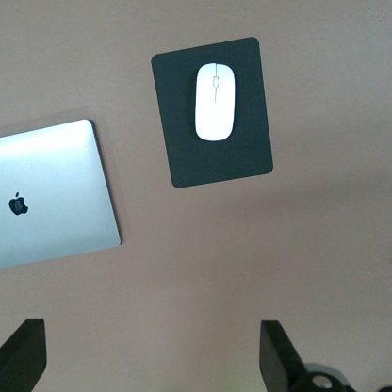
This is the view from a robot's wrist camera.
camera image wise should i go up or down to be aiming at the mouse seen at (215, 101)
up
how much further does the gripper need to advance to be level with the mouse seen at (215, 101)
Report lengths in cm. A rough figure will do. Leave out the unit.
39
In this wrist-cam shot, is the mouse seen at (215, 101) on the left or the right side of the fingers?
right
